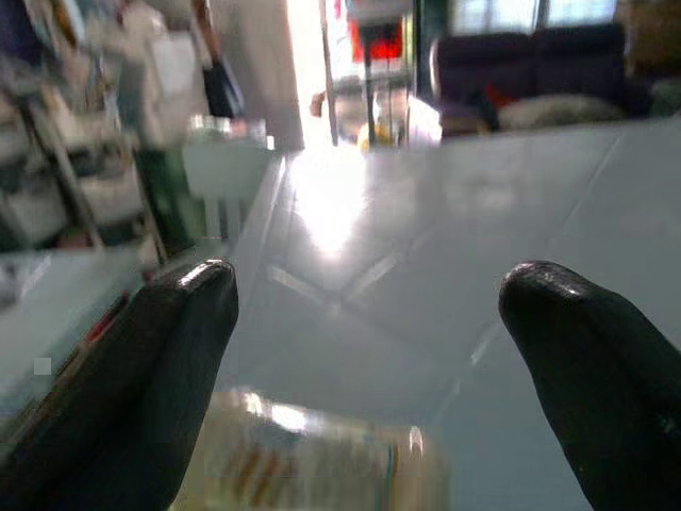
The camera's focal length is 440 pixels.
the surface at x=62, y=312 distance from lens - 87.8 cm.
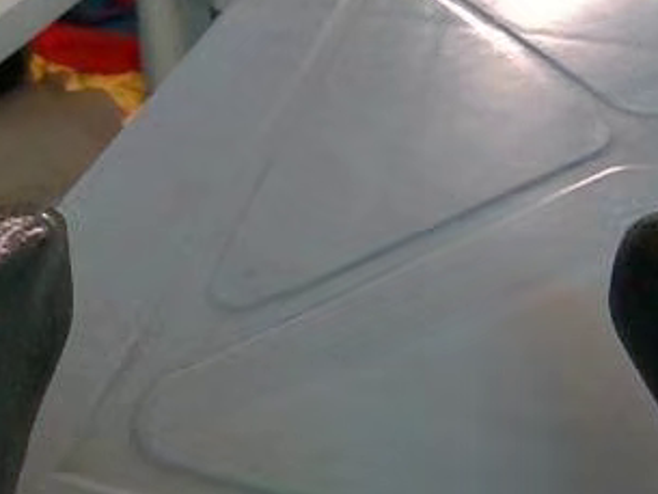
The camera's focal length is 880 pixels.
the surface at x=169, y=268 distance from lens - 13.9 cm.
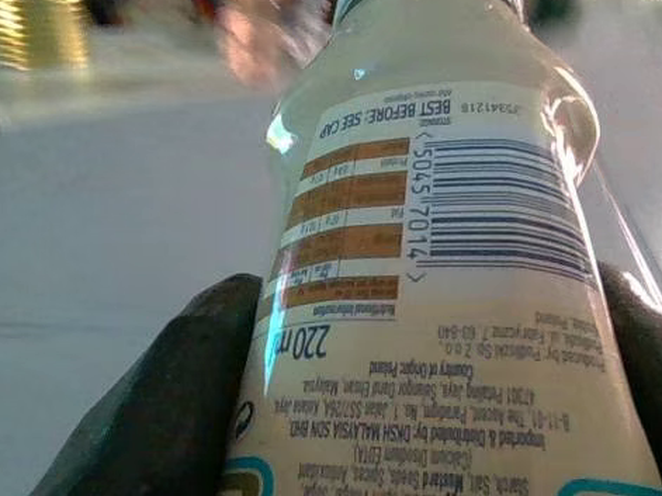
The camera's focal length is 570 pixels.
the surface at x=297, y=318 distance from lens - 6.7 cm.
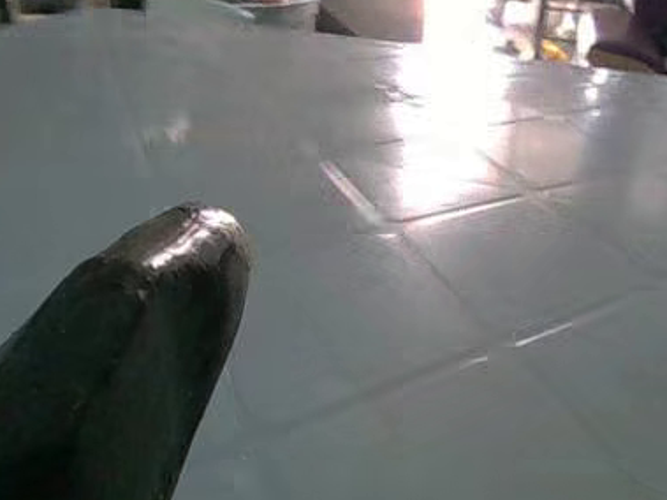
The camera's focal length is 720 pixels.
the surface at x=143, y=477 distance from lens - 7.6 cm.
